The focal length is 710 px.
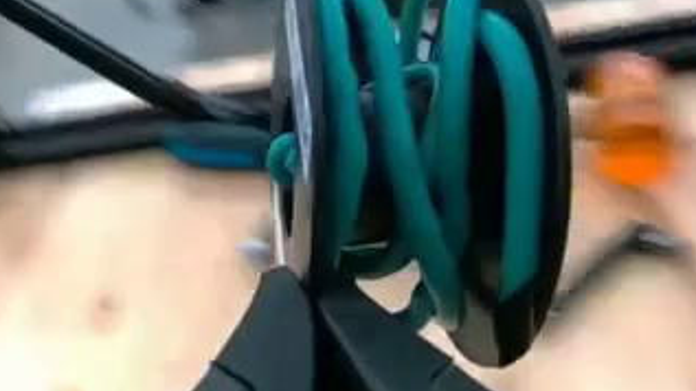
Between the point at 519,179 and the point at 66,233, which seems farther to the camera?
the point at 66,233

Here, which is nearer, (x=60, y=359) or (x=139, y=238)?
(x=60, y=359)

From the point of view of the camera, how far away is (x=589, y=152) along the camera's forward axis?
0.529 m

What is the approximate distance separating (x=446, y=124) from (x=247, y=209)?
43.6cm

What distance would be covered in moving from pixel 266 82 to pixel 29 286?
0.305 meters

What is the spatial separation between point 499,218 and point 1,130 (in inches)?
26.01

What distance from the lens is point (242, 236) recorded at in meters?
0.502

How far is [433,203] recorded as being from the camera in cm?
10.7

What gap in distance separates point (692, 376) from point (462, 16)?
31.2 centimetres

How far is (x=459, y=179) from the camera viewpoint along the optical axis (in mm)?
106

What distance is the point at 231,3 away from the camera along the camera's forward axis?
3.574 meters

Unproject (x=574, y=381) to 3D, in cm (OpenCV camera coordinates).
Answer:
(10.7, 9.0, 36.5)

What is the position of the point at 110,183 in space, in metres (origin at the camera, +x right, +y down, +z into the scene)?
(-0.207, -0.011, 0.594)

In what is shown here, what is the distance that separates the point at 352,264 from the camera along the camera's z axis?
11.0 centimetres

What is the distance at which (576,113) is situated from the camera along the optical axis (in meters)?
0.523

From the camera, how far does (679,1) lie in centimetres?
71.4

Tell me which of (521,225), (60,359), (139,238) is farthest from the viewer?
(139,238)
